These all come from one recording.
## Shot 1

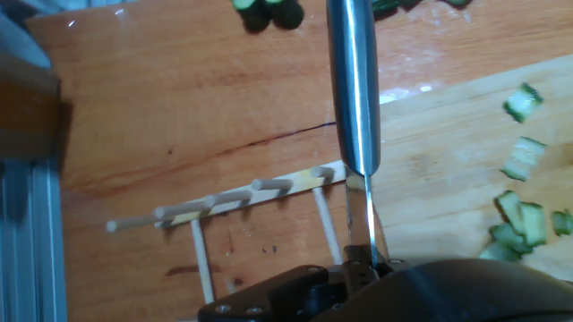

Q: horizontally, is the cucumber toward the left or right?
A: right
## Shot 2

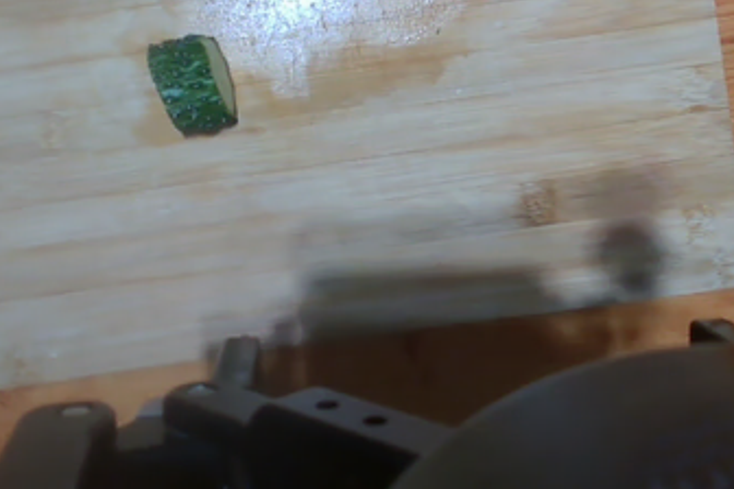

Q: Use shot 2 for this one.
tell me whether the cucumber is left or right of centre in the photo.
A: left
